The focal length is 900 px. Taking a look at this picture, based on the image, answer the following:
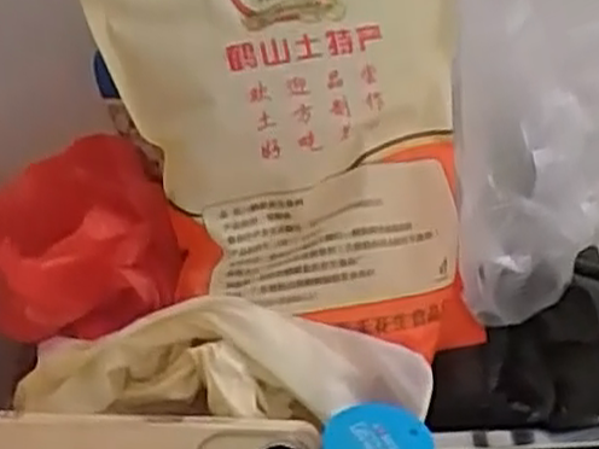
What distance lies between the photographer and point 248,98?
17.98 inches

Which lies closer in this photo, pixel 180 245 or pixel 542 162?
pixel 542 162

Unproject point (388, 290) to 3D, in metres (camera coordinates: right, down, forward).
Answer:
(0.045, 0.033, 0.453)

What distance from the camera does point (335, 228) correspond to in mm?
454

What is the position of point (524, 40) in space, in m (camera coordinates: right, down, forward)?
(0.107, -0.088, 0.430)

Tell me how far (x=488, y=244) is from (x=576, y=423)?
12.3 centimetres

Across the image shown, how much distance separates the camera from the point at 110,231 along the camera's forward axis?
46.5cm

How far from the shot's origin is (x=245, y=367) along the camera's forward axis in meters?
0.432

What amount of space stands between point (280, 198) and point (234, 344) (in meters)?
0.080

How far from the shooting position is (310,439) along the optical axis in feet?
1.357

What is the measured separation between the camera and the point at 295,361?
432 mm

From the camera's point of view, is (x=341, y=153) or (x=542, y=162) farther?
(x=341, y=153)

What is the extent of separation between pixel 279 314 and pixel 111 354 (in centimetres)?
8.3

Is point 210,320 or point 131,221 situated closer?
point 210,320

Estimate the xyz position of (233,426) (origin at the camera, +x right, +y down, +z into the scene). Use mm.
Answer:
(-30, 94, 413)

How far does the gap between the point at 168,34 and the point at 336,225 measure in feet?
0.417

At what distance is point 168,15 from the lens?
45.8 centimetres

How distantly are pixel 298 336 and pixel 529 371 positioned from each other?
0.121 meters

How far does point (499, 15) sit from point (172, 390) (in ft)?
0.790

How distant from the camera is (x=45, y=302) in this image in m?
0.459

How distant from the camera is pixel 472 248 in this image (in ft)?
1.349
